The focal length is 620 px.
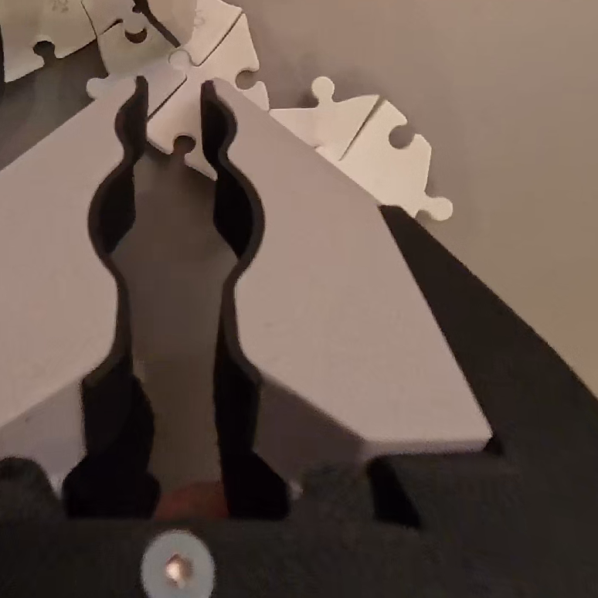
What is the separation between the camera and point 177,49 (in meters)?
0.146

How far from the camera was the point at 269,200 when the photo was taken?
0.315 ft

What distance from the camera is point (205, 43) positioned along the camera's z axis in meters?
0.147

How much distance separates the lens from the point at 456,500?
69 millimetres

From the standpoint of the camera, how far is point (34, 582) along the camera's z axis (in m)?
0.053

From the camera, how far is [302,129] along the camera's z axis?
15.6 centimetres

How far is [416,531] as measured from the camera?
2.44 inches

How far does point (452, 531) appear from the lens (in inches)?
2.63

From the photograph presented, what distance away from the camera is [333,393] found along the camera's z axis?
0.244 ft
